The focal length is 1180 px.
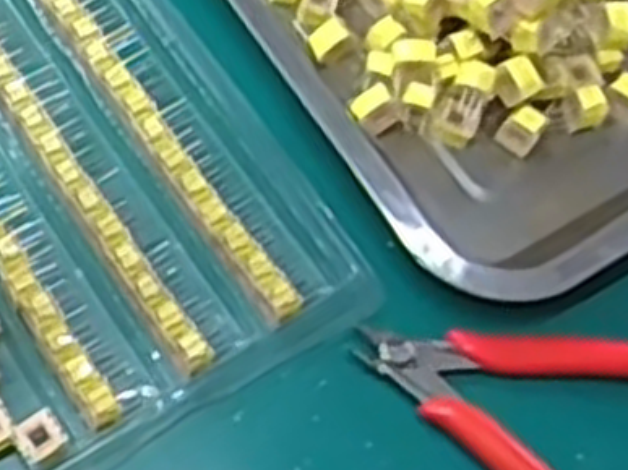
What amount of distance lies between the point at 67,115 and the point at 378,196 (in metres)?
0.123

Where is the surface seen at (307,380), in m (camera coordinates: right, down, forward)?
(-0.003, 0.051, 0.429)

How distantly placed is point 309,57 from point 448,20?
0.193 ft

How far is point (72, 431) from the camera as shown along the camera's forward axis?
0.405 meters

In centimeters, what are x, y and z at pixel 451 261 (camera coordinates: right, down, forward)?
(4.7, 0.9, 43.7)

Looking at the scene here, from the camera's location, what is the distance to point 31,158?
0.436 m

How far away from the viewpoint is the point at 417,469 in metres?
0.426

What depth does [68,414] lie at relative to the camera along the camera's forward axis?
1.336 feet

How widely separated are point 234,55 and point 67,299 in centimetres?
12.0

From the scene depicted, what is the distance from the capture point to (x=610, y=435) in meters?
0.450

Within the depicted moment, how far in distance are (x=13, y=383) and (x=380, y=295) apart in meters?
0.136

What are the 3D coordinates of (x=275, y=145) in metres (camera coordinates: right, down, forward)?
(-0.016, -0.035, 0.462)

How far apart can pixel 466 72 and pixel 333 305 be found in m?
0.104

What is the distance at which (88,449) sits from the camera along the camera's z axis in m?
0.405

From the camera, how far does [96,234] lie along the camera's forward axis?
1.389ft

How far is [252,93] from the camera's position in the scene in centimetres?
46.8

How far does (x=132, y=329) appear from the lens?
42.4 cm
